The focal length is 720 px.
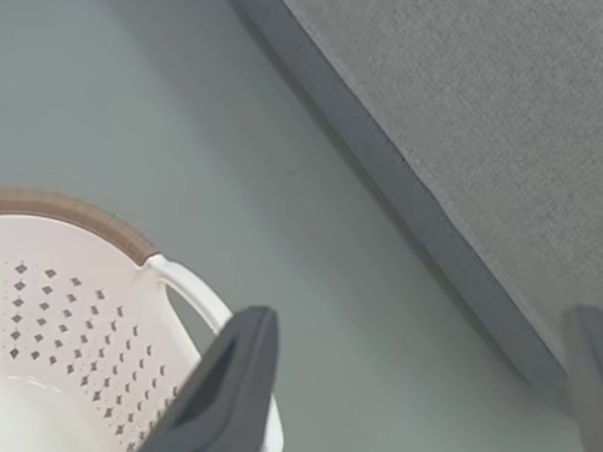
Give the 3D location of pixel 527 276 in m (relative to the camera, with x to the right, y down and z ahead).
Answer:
(0.146, 0.033, 0.451)

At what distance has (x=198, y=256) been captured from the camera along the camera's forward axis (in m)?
0.527

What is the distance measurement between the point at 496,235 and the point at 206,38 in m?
0.315

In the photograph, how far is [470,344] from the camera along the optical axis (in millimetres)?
572

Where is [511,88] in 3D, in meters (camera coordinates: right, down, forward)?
(0.121, -0.080, 0.405)

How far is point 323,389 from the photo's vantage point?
0.508m

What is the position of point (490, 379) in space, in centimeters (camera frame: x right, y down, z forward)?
(15.1, 12.4, 56.2)

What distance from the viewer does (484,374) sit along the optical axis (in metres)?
0.561

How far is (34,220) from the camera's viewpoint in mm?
343

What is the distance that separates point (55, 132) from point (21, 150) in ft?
0.086

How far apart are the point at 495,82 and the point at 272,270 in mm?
221

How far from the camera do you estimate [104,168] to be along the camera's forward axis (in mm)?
537

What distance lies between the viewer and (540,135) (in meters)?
0.402

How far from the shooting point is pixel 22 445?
420 mm

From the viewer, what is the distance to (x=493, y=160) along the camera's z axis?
1.423 feet

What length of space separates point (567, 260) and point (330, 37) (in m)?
0.224

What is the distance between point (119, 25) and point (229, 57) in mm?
89

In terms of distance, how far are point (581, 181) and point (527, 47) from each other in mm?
82
